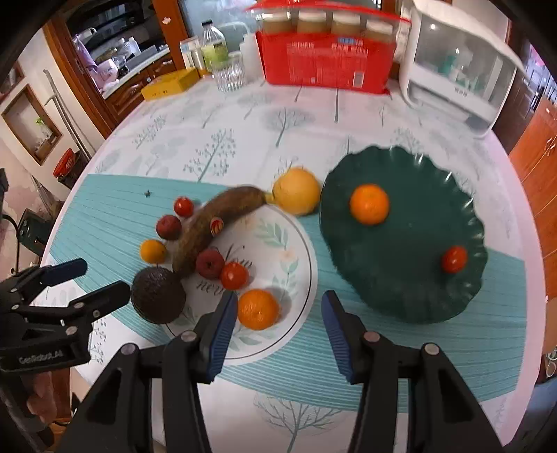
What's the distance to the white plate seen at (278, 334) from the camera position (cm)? 20.1cm.
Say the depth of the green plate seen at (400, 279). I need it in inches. 7.9in.
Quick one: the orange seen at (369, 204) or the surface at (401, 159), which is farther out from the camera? The surface at (401, 159).
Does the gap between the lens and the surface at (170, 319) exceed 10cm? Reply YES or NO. YES.
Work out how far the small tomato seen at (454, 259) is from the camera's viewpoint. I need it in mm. 180mm.
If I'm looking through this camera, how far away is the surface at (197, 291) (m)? 0.226m.
